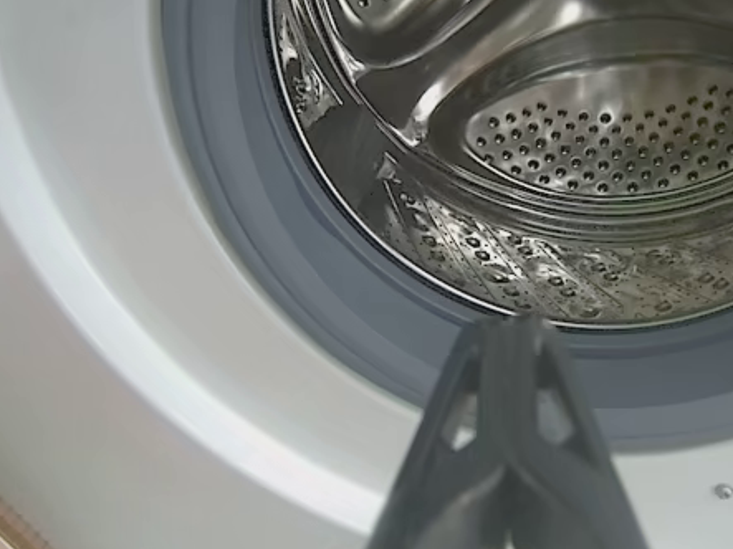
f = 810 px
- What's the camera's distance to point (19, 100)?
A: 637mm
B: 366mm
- B: 366mm
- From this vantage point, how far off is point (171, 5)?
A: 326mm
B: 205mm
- A: 326mm
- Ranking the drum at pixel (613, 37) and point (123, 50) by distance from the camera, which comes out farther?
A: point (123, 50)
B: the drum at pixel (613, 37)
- B: the drum at pixel (613, 37)
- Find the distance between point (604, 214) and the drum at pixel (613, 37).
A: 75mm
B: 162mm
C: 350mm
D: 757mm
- B: 162mm
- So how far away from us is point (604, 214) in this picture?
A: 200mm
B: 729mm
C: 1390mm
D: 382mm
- B: 729mm
